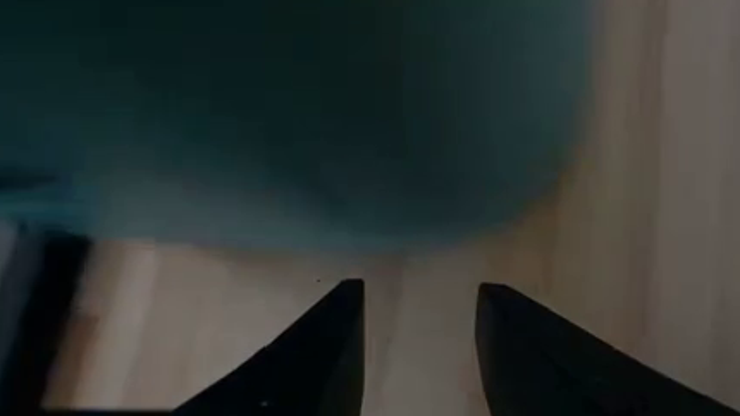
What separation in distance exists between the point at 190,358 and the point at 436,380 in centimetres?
8.1

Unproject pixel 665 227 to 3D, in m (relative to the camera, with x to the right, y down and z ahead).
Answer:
(0.061, 0.004, 0.113)

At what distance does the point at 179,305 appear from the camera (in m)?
0.179

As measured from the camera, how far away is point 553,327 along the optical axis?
83 mm

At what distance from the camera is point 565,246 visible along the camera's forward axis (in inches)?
4.81

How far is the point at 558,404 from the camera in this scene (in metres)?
0.070

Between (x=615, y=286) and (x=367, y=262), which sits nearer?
(x=615, y=286)

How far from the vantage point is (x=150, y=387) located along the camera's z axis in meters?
0.174

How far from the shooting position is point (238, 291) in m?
0.168

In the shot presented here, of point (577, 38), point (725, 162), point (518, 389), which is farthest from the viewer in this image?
point (577, 38)

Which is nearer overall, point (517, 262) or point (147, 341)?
point (517, 262)

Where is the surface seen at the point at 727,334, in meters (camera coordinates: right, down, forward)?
(0.067, 0.024, 0.103)

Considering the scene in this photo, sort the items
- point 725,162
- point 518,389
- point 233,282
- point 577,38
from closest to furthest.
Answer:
point 518,389 → point 725,162 → point 577,38 → point 233,282

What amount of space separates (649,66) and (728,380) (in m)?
0.068

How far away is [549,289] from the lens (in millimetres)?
122

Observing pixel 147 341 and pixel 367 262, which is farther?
pixel 147 341

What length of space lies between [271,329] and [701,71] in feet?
0.408

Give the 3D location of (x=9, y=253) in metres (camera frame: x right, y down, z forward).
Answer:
(-0.134, 0.017, 0.208)

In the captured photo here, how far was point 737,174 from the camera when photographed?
0.109 m

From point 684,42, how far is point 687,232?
0.144 feet

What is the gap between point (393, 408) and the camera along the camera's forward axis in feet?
0.433

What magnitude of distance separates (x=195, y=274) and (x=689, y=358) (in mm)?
138

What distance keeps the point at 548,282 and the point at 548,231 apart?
12mm
